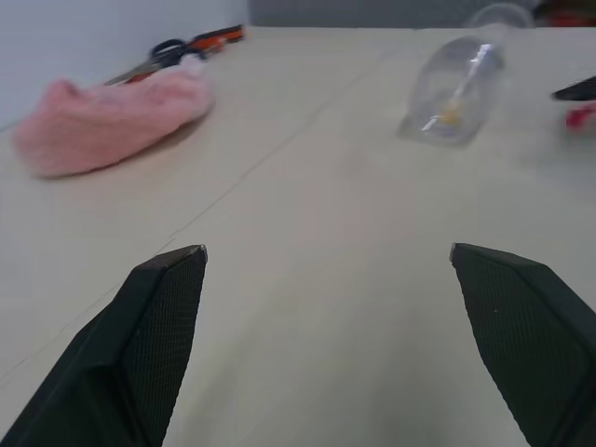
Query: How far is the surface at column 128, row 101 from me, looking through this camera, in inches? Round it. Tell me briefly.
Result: The camera is separated from the surface at column 128, row 101 by 15 in.
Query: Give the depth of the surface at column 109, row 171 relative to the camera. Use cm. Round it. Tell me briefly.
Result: In this image, the depth of the surface at column 109, row 171 is roughly 34 cm.
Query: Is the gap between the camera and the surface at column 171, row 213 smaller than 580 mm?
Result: yes
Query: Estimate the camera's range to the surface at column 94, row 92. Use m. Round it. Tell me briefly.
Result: The distance between the lens and the surface at column 94, row 92 is 0.34 m.
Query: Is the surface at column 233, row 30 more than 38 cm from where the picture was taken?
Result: yes
